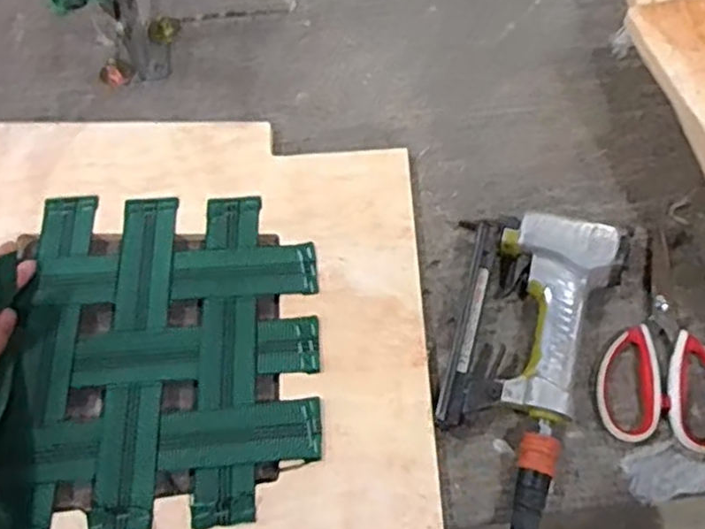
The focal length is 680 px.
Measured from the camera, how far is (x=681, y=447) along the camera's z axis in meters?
0.53

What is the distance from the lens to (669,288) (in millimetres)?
577

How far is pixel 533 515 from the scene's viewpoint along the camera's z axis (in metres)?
0.49

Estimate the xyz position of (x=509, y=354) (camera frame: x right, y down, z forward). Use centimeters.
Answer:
(13.2, 7.4, 56.9)

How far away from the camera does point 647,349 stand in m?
0.55

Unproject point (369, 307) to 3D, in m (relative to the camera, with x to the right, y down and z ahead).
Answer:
(0.015, 0.035, 0.575)

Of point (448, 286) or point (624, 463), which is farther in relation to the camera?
point (448, 286)

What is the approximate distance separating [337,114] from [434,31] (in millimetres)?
149

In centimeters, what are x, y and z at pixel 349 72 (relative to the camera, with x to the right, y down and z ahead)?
(-0.2, -19.6, 69.2)

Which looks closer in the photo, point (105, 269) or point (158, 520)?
point (158, 520)

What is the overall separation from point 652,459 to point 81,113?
606 millimetres

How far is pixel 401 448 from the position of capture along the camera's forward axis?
1.741ft

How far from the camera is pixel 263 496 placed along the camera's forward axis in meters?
0.52

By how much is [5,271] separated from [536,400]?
0.42 metres

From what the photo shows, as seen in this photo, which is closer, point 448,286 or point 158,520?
point 158,520

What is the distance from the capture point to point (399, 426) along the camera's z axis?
0.54m

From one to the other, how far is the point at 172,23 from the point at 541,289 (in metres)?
0.48

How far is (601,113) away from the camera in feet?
2.15

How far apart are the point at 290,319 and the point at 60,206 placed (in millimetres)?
238

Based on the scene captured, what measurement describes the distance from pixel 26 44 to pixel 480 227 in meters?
0.52

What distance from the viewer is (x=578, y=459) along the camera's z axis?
530 mm
